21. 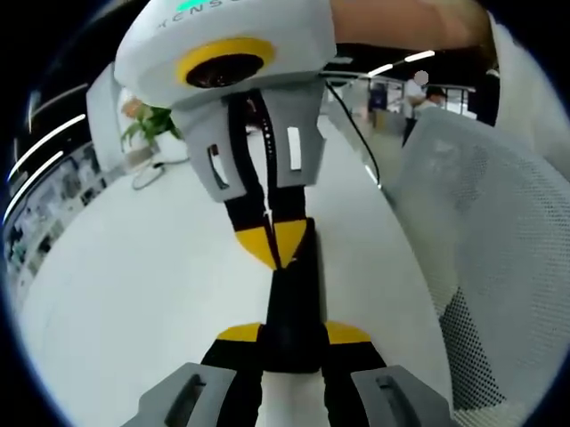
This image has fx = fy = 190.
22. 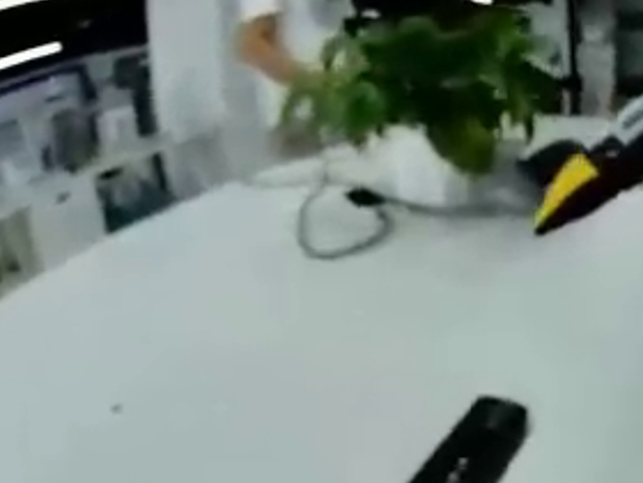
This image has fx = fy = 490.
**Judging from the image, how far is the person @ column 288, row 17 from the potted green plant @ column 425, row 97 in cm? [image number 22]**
97.1

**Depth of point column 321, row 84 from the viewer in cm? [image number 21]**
7.4

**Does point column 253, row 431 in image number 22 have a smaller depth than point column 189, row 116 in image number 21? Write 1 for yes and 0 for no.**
0

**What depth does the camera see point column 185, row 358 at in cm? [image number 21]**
10.2

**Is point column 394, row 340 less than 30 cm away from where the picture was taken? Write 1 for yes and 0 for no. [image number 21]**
1

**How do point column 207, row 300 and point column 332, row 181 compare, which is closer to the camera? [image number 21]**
point column 207, row 300

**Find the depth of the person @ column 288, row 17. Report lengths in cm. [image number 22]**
138.5

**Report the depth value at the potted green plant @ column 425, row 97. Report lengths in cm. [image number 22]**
59.0

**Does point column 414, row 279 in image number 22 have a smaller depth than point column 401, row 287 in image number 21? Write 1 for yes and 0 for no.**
0

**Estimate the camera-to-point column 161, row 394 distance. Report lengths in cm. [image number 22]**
39.3

